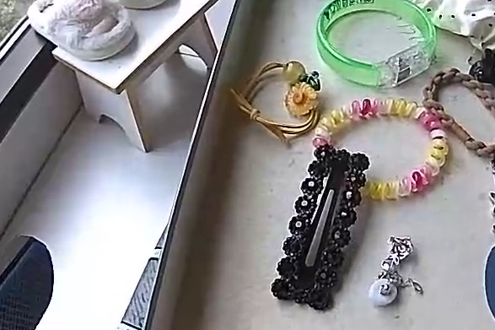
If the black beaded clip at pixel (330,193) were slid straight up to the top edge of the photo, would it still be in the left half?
No.
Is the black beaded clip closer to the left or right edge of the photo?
Right.
